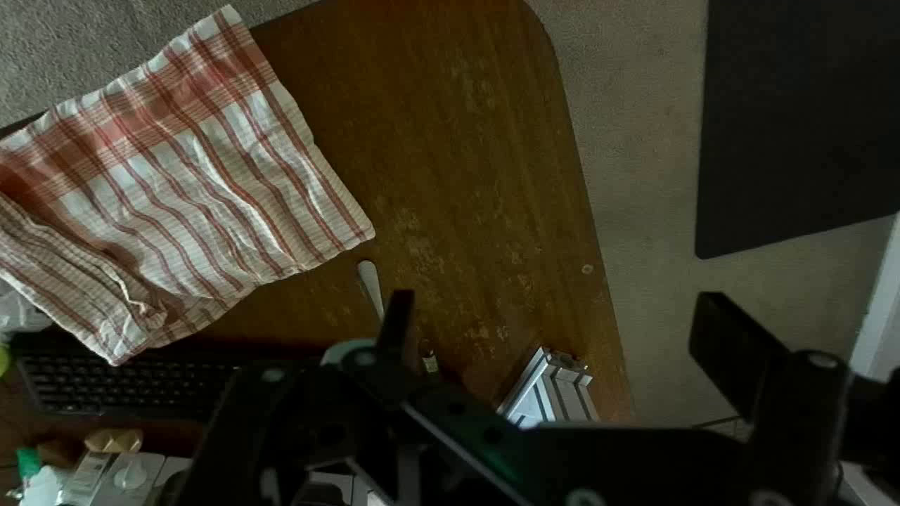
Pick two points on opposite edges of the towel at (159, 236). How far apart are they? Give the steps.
True span ~ 29.6 cm
Opposite edges: (76, 98), (211, 323)
Span in the image = sqrt((211 - 76)**2 + (323 - 98)**2) = 262 px
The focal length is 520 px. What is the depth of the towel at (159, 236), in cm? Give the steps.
Distance from the camera = focal length * true span / span in the image = 520 * 29.6 / 262 = 58.7 cm
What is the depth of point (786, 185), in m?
1.542
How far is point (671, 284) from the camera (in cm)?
170.1
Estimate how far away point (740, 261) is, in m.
1.680
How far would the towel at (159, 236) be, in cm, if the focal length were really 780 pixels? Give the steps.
Distance from the camera = focal length * true span / span in the image = 780 * 29.6 / 262 = 88.1 cm
